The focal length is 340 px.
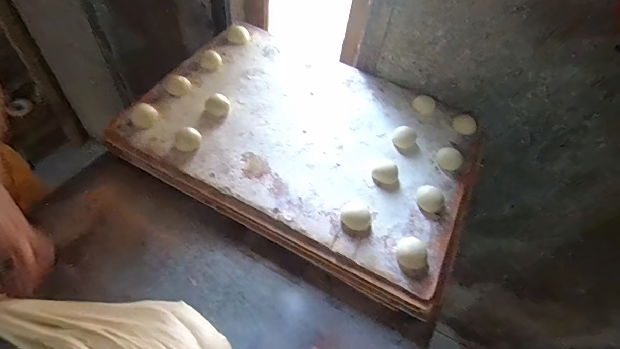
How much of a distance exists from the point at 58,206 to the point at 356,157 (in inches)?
19.26

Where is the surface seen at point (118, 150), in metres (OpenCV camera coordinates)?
(-0.328, -0.041, 0.588)

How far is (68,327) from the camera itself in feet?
1.386

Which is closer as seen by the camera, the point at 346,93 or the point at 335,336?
the point at 335,336

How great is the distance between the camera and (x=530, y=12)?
0.548 meters

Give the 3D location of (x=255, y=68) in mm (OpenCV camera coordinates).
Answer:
(-116, -227, 734)

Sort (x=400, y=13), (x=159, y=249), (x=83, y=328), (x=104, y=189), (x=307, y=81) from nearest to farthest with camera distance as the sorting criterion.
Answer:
1. (x=83, y=328)
2. (x=159, y=249)
3. (x=104, y=189)
4. (x=400, y=13)
5. (x=307, y=81)

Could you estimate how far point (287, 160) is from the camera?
594 mm

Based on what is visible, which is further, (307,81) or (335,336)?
(307,81)

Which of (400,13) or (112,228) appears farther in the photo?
(400,13)

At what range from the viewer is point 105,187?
58.0cm

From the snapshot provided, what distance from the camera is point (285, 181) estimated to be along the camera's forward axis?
56.8 centimetres

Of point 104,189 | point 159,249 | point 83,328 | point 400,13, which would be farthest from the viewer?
point 400,13

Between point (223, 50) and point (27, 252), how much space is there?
529 mm

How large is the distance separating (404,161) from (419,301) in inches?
9.71

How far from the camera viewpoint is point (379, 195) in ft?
1.873

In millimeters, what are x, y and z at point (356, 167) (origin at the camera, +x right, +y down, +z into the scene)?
(81, -12, 598)

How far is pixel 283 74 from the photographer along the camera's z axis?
733 mm

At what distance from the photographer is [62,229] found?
0.513m

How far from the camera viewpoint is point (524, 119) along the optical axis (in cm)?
69.6

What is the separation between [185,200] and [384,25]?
0.512 metres

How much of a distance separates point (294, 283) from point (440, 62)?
19.93 inches

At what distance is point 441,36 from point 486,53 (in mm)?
90
